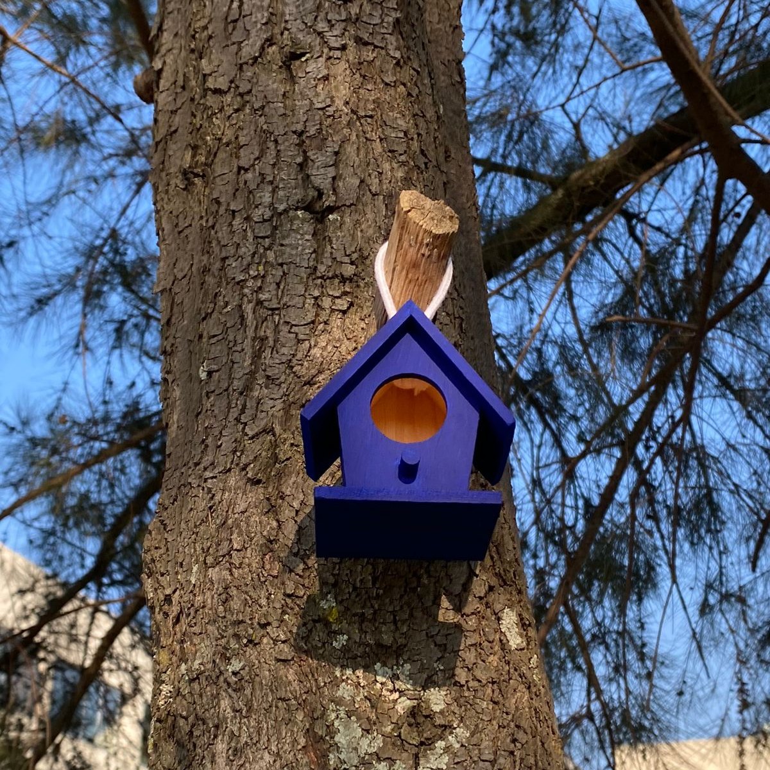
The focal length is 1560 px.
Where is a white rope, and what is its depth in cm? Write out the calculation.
Pixel: (387, 289)
Edge pixels: (374, 276), (446, 296)
Size in pixels = sqrt((446 - 374)**2 + (296 - 276)**2) = 75 px
Physical size ~ 4.7 cm
Distance from the camera = focal length * physical size / size in pixels = 1560 * 4.7 / 75 = 97.8 cm
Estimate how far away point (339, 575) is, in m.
0.954
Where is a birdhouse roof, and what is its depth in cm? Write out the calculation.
Pixel: (449, 365)
Edge pixels: (316, 394), (509, 409)
Size in pixels = sqrt((509 - 316)**2 + (409 - 394)**2) = 194 px
Physical size ~ 12.0 cm
Distance from the camera = focal length * physical size / size in pixels = 1560 * 12.0 / 194 = 96.5 cm
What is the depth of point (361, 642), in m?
0.933
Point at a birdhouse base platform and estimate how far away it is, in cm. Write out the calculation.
Pixel: (404, 523)
Edge pixels: (316, 522), (493, 525)
Size in pixels = sqrt((493 - 316)**2 + (525 - 522)**2) = 177 px
Physical size ~ 10.4 cm
Distance from the camera = focal length * physical size / size in pixels = 1560 * 10.4 / 177 = 91.7 cm
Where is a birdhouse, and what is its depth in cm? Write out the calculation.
Pixel: (407, 450)
Edge pixels: (402, 556), (411, 301)
Size in pixels = sqrt((411 - 402)**2 + (556 - 301)**2) = 255 px
Physical size ~ 15.6 cm
Distance from the camera = focal length * physical size / size in pixels = 1560 * 15.6 / 255 = 95.4 cm
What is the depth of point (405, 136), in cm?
111.9
